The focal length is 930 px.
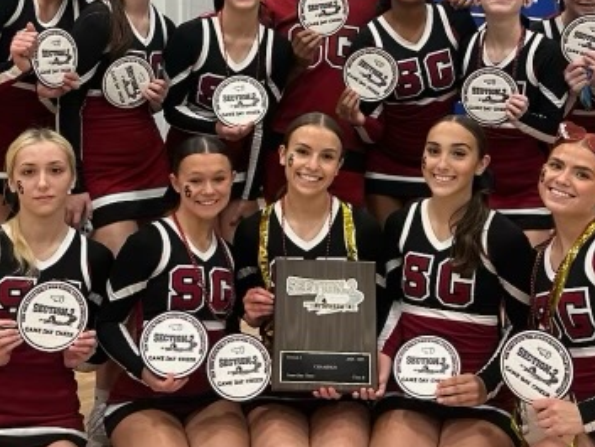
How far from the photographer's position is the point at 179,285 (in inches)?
104

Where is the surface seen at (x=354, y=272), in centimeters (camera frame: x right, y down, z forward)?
(16, 13, 257)

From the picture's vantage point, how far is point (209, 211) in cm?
265

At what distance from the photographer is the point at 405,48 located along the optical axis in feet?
10.0

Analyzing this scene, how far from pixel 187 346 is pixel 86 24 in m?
1.02

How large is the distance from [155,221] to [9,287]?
0.46 metres

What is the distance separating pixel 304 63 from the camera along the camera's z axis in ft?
10.2

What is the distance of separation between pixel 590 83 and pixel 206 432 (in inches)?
61.6

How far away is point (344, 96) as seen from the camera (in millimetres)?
2965

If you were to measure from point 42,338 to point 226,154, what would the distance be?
0.73 m

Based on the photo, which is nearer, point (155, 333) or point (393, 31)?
point (155, 333)

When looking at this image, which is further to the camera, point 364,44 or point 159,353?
point 364,44

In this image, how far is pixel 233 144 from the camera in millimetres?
3074

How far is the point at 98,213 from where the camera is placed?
9.49 ft

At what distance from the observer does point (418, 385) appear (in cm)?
252

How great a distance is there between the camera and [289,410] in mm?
2763

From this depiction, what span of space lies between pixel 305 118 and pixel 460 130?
17.9 inches

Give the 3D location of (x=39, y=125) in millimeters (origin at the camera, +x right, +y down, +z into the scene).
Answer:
(-837, -318, 2997)

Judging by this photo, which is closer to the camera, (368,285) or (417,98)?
(368,285)

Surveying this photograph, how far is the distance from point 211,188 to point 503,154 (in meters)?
0.97

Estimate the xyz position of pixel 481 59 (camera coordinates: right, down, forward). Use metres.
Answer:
(0.60, -0.53, 3.00)
